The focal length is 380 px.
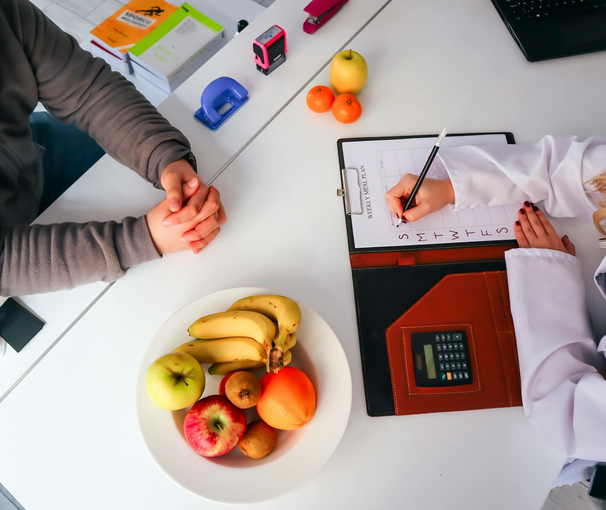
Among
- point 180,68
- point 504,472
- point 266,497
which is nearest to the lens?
point 266,497

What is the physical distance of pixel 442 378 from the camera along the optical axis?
63 centimetres

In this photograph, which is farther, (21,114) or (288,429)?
(21,114)

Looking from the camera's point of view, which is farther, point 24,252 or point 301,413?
point 24,252

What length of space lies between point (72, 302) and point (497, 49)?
1098 millimetres

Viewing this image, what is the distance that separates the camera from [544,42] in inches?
37.3

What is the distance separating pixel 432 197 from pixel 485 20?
60 cm

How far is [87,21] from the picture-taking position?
1609mm

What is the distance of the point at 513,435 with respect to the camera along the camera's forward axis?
2.01ft

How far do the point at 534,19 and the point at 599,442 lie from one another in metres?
0.97

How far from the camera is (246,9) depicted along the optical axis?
51.3 inches

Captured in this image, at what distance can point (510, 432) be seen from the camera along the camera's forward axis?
615mm

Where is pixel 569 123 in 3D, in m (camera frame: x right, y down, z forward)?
(0.60, -0.30, 0.87)

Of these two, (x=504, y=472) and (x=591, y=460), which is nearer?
(x=504, y=472)

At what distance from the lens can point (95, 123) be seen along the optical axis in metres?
0.77

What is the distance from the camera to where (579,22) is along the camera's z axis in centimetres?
97

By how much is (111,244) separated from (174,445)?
13.2 inches

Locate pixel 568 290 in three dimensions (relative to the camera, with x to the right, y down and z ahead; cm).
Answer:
(47, 6, 68)

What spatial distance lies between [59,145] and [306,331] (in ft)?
2.68

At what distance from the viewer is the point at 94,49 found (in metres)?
1.30

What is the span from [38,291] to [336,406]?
52cm

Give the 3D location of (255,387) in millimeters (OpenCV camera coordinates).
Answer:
(-66, 182, 528)

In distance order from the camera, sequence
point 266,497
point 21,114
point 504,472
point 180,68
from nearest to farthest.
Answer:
point 266,497 < point 504,472 < point 21,114 < point 180,68
